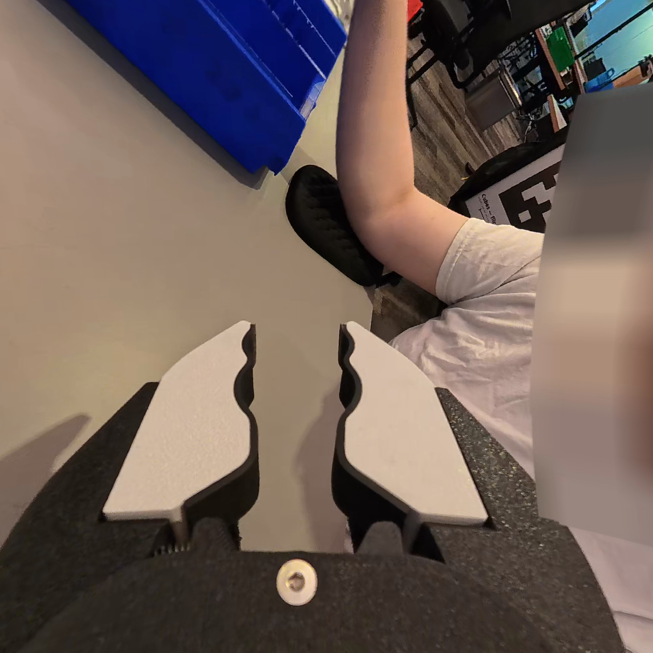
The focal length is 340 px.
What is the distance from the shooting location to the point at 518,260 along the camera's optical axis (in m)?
0.43

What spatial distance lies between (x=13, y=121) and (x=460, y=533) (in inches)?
14.82

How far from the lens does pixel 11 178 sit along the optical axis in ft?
0.78

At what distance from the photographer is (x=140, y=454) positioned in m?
0.07

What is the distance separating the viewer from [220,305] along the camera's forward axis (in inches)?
13.03

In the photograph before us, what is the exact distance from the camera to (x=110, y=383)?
0.797ft

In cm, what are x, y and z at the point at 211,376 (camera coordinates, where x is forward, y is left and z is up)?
(9.3, 3.3, -1.5)

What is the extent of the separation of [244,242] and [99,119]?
16.4cm

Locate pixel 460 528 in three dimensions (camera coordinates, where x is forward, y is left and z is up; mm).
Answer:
(61, -24, -37)

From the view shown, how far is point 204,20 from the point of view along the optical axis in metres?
0.29

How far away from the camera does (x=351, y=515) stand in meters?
0.07

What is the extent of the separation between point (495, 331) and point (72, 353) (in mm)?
422

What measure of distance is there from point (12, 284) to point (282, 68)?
17.40 inches

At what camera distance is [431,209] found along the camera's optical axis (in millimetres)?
460

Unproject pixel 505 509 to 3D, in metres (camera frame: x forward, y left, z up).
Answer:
(0.065, -0.034, -0.035)

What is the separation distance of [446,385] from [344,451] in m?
0.36

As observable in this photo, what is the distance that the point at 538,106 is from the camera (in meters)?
4.24
